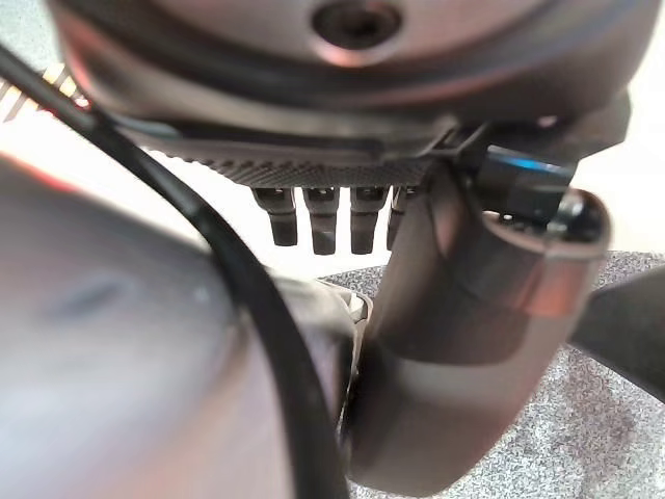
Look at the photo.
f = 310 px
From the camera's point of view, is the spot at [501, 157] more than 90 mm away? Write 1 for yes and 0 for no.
0
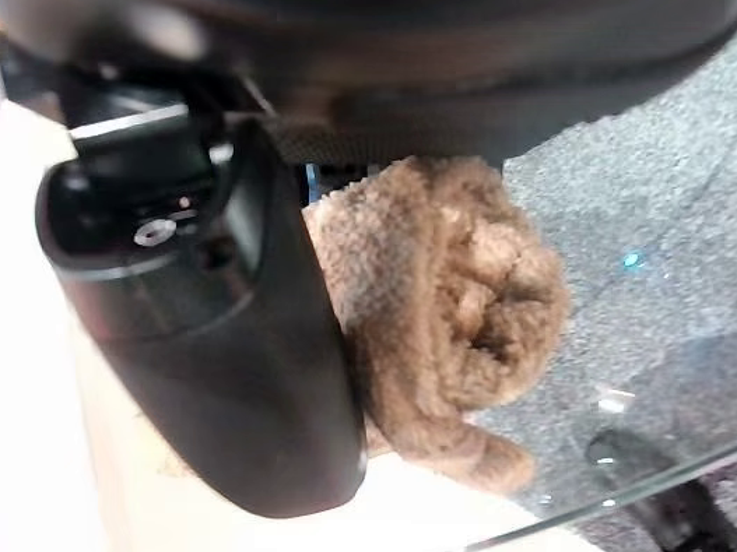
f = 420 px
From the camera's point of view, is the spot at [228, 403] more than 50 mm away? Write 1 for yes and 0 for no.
1
